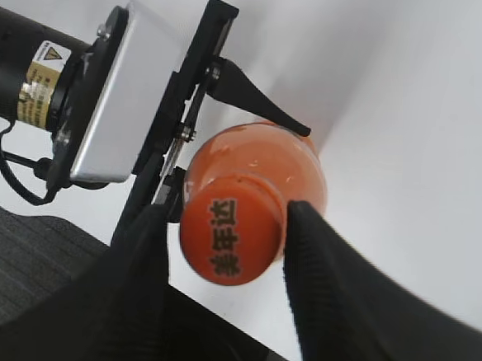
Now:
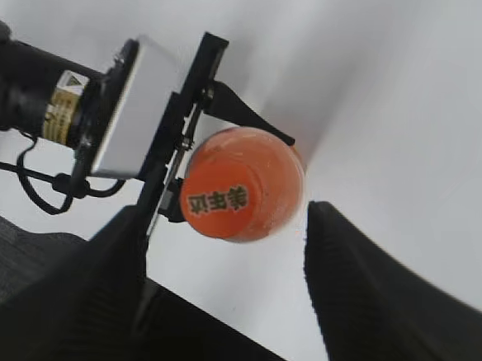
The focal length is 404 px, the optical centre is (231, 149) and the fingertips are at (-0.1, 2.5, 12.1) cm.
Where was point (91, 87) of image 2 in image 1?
[73, 64]
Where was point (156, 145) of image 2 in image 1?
[152, 135]
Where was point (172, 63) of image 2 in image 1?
[170, 36]
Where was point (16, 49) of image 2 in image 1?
out of view
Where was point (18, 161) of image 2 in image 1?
out of view
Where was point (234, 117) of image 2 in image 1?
[243, 102]
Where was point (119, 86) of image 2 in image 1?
[104, 70]
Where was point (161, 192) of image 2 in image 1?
[156, 186]
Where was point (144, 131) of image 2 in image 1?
[138, 121]
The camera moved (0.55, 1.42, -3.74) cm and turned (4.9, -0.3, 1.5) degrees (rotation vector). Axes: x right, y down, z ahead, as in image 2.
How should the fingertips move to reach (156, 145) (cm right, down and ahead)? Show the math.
Match in image 1: (152, 135)
Lens distortion: small
Corrected for the turn = (152, 135) rotated by (-4.9, 0.3, -1.5) degrees = (154, 172)
Shift in y = 172 − 145 = 27 px
Pixels from centre = 172 − 149 = 23 px
Depth = (focal length × move down − pixels from centre × move ahead) / shift = (404 × 1.42 − 23 × (-3.74)) / 27 = (573.68 − (-86.02)) / 27 = 659.7 / 27 = 24.4 cm
Right of the camera = (x − centre x) × depth / focal length = (156 − 231) × 24.4 / 404 = -4.5 cm
Down from the camera = (y − centre y) × depth / focal length = (145 − 149) × 24.4 / 404 = -0.2 cm
From the fingertips = (right, down, depth) − fingertips = (-4.5, -0.2, 24.4) − (-0.1, 2.5, 12.1) = (-4.4, -2.7, 12.3) cm
Between the fingers? no
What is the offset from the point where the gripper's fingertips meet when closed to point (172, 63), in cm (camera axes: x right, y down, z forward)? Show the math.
Match in image 1: (170, 36)
Lens distortion: small, but the parallax is too slight for a reliable depth
Depth ≈ 20.1 cm
Right of the camera = (x − centre x) × depth / focal length = (172 − 231) × 20.1 / 404 = -2.9 cm
Down from the camera = (y − centre y) × depth / focal length = (63 − 149) × 20.1 / 404 = -4.3 cm
From the fingertips = (right, down, depth) − fingertips = (-2.9, -4.3, 20.1) − (-0.1, 2.5, 12.1) = (-2.8, -6.8, 8.0) cm
Between the fingers? no
